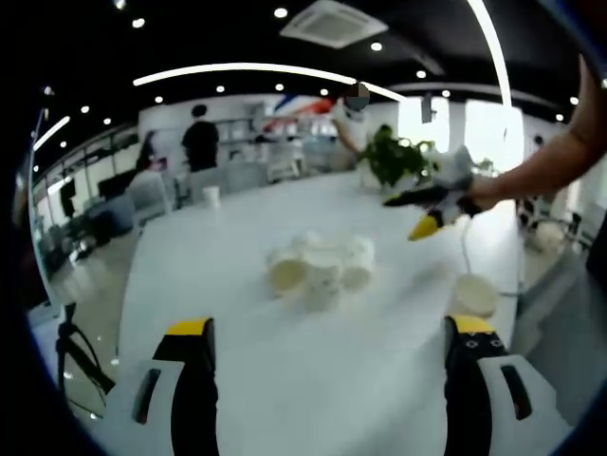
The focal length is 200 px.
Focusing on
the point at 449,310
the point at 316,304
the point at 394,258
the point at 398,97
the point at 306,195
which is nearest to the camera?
the point at 449,310

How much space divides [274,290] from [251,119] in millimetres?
5191

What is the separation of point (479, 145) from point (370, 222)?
5.266 metres

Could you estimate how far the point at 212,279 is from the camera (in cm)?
37.1

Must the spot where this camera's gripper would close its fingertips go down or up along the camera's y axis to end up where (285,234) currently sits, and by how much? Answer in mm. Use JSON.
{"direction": "up", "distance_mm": 47}

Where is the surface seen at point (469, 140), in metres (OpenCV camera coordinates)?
(3.725, -2.376, 3.781)

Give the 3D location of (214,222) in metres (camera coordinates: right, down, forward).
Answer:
(-0.392, -0.037, 0.655)

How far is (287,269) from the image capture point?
0.323 m

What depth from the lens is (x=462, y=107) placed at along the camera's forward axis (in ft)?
11.673

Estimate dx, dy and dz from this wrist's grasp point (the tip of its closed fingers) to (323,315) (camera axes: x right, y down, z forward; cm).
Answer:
(0.3, 7.7, 17.1)

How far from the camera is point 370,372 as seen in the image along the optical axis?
0.661ft

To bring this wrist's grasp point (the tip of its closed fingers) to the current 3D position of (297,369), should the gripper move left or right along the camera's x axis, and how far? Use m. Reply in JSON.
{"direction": "left", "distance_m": 0.030}

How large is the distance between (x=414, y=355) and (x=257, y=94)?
562.5 centimetres

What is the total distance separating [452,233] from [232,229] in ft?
2.251

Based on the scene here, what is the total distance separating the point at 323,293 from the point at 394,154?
65.6 centimetres

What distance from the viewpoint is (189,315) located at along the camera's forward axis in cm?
27.5

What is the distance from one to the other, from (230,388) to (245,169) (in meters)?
1.087

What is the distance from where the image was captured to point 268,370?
20.7 centimetres

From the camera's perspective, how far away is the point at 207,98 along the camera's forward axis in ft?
11.057

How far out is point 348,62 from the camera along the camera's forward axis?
3.213m

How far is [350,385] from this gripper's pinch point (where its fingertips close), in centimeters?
14.8

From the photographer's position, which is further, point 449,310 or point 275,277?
point 275,277

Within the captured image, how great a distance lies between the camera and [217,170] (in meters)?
0.958

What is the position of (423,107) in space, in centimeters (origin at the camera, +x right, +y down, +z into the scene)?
(112.3, -140.4, 175.1)

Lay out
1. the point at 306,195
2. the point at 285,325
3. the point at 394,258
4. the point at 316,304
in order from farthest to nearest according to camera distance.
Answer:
the point at 306,195
the point at 394,258
the point at 316,304
the point at 285,325

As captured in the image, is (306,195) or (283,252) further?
(306,195)

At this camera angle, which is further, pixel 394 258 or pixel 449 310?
pixel 394 258
